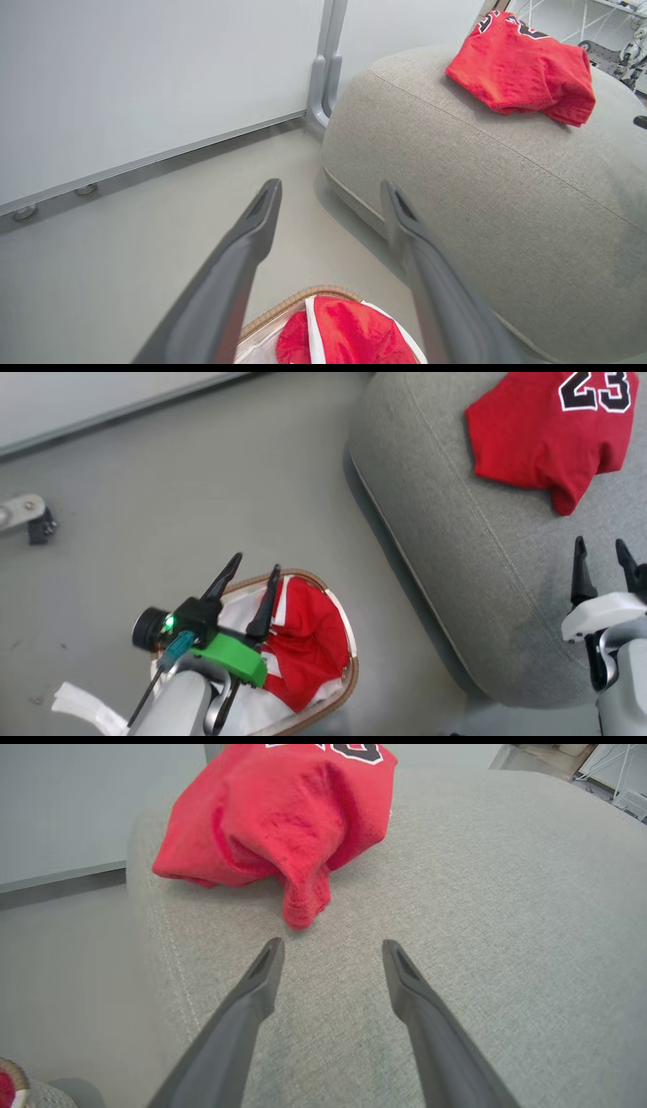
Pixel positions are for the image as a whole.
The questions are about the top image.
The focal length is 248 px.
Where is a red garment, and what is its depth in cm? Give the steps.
Location: (521, 76)
Edges: (464, 43), (594, 106)
Apparent size = sqrt((594 - 464)**2 + (106 - 43)**2) = 144 px
Actual size ~ 17.8 cm
Depth = focal length * actual size / apparent size = 248 * 17.8 / 144 = 30.7 cm
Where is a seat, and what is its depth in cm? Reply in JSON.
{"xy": [454, 166], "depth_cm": 32.6}
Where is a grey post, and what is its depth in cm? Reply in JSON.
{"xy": [326, 66], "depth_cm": 68.1}
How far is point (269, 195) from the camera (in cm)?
9.3
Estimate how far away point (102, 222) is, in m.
0.45
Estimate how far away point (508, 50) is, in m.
0.32
